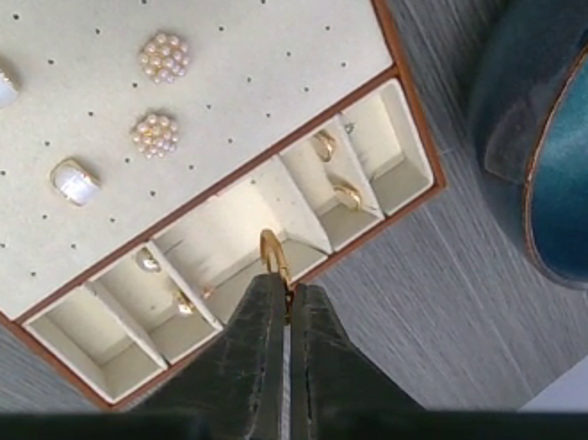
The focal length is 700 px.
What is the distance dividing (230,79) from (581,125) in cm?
17.6

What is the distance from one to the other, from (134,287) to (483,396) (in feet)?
0.83

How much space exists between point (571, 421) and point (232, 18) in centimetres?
17.9

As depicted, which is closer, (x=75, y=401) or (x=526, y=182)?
(x=526, y=182)

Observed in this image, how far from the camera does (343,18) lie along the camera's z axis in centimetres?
21.2

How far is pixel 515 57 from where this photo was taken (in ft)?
0.75

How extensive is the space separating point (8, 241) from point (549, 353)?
34.3cm

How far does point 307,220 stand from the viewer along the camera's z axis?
26.0 cm

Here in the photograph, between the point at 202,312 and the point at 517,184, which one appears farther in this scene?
the point at 202,312

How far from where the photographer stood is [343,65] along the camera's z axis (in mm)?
222

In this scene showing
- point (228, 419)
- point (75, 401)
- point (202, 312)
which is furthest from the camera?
point (75, 401)

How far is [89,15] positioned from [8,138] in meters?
0.04

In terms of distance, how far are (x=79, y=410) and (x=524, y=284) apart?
0.24m

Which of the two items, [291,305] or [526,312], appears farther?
[526,312]

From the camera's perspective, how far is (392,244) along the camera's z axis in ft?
1.03

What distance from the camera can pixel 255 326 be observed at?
0.11m

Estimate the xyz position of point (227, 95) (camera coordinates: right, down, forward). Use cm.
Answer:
(-2.0, -3.7, 20.9)

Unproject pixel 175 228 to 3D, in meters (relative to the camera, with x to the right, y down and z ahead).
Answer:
(-0.041, 0.003, 0.242)

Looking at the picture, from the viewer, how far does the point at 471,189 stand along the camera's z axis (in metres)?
0.32

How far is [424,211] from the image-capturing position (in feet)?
1.02

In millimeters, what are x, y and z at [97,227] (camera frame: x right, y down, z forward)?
(-60, 2, 214)

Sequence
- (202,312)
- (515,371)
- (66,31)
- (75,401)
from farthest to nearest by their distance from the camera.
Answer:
1. (515,371)
2. (75,401)
3. (202,312)
4. (66,31)

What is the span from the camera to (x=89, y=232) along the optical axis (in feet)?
0.70
